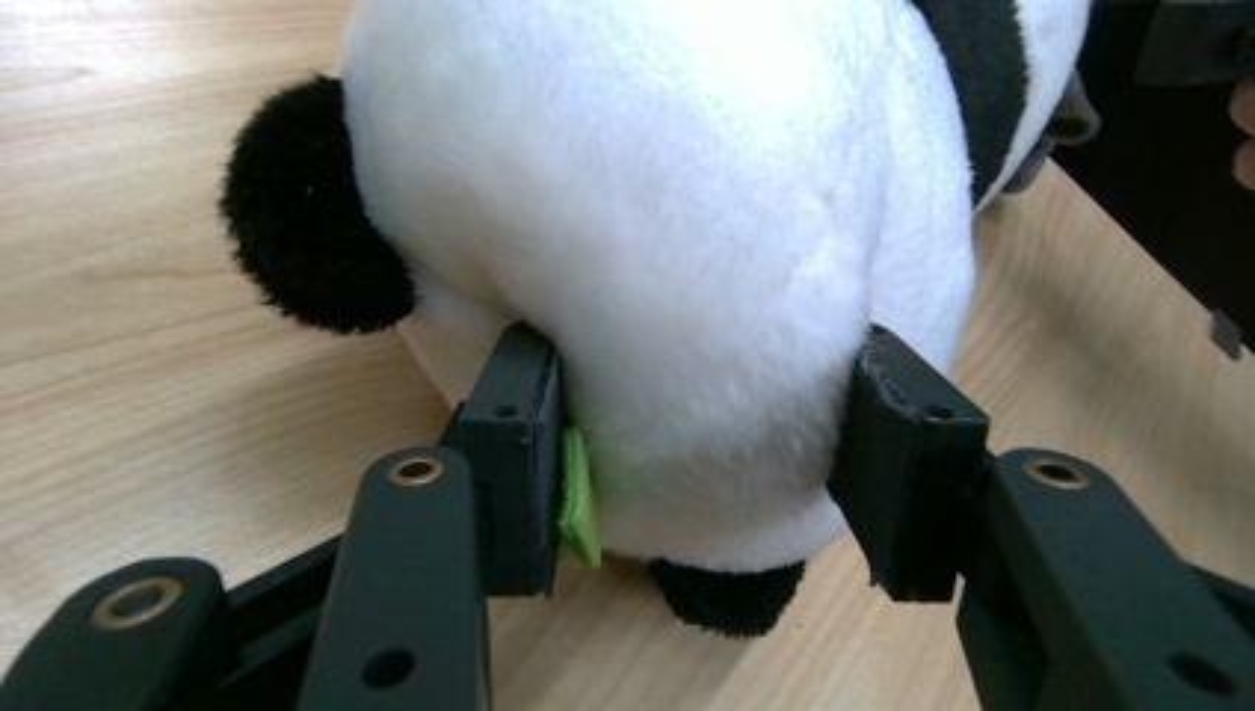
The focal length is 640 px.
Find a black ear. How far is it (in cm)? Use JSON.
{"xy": [330, 274], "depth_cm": 10.8}
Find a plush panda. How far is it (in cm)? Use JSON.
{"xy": [676, 179], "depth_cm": 9.0}
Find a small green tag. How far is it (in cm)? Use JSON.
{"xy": [578, 525], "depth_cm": 8.3}
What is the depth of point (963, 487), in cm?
7.1
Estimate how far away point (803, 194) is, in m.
0.093
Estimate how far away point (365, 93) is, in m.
0.099
